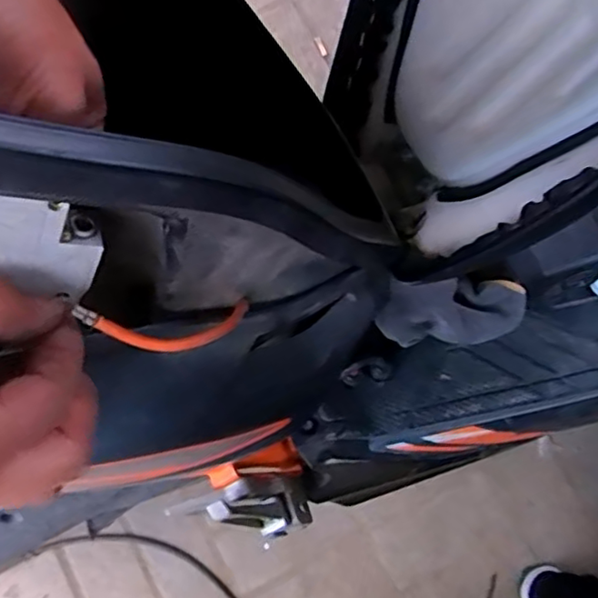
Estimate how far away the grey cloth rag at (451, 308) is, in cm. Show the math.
Endpoints: (377, 315), (525, 313)
True size ~ 12.6 cm
Size in pixels = sqrt((525 - 377)**2 + (315 - 313)**2) = 148 px
Focal length ~ 620 px
Depth = focal length * true size / size in pixels = 620 * 12.6 / 148 = 52.8 cm
